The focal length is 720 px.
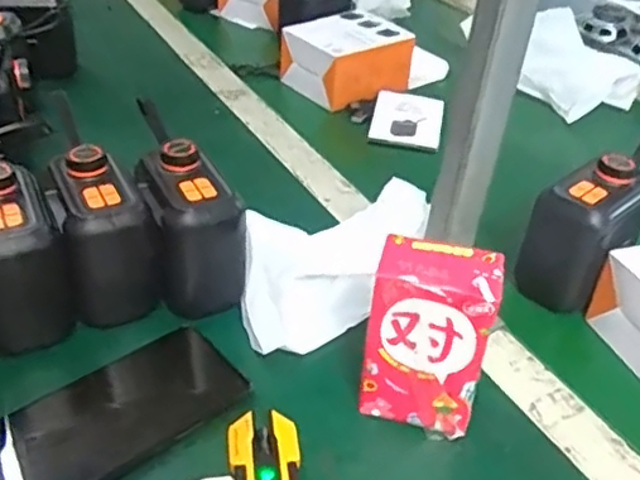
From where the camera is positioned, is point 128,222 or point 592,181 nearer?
point 128,222

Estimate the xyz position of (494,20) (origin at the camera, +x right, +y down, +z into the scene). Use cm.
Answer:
(9.6, -12.1, 39.9)

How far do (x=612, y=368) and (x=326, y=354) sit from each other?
8.24 inches

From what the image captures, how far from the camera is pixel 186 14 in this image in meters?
1.02

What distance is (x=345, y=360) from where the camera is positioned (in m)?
0.47

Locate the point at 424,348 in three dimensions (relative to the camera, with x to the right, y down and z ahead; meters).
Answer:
(0.057, 0.058, 0.391)

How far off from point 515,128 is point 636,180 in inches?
11.95

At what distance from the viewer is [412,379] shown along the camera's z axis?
40.5 cm

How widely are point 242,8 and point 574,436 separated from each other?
74.0cm

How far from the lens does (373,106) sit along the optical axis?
764mm

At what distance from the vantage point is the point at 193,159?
474 mm

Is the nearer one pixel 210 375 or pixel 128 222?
pixel 128 222

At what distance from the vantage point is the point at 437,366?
15.51 inches

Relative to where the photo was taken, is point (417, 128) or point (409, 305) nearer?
point (409, 305)

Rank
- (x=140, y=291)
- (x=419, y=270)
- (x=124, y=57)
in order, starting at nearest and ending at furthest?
(x=419, y=270), (x=140, y=291), (x=124, y=57)

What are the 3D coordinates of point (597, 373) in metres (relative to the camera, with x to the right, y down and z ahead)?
(0.199, 0.096, 0.522)

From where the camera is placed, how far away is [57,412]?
498 mm

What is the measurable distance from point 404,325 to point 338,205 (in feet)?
0.82

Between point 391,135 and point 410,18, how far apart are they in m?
0.35

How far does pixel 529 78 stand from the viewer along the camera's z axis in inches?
30.91

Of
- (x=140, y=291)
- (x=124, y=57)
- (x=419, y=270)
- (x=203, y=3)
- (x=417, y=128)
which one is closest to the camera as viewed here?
(x=419, y=270)

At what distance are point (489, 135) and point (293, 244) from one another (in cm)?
15.6

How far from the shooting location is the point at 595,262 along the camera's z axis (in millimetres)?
498
